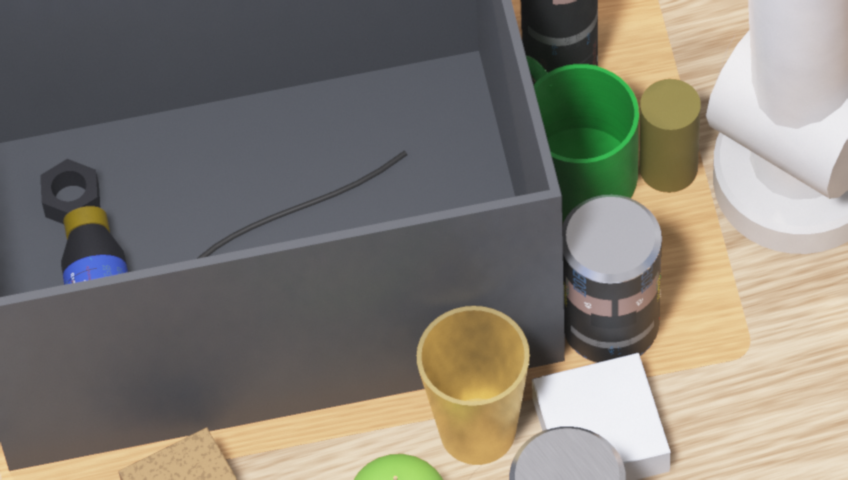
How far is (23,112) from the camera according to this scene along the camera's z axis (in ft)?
8.838

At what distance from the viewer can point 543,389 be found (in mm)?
2577

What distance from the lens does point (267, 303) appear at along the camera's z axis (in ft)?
8.109

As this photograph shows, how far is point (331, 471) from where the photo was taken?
2587 mm

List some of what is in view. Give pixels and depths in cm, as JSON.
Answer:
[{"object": "can", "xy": [611, 278], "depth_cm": 251.4}, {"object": "box", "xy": [608, 410], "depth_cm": 256.7}]

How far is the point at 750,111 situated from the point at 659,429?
218 mm

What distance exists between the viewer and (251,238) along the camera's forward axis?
105.30 inches

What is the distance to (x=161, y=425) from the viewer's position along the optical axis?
258.4 cm

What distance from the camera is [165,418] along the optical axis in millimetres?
2576

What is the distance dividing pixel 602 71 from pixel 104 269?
0.363 m

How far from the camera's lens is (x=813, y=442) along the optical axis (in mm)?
2583

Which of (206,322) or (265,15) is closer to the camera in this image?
(206,322)

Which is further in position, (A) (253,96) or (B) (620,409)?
(A) (253,96)

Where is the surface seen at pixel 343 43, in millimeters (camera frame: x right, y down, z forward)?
(-56, -137, 2700)

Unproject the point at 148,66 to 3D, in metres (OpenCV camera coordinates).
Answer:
(-0.190, -0.119, 2.676)

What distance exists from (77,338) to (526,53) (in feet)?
1.375

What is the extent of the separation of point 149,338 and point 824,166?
0.457 m
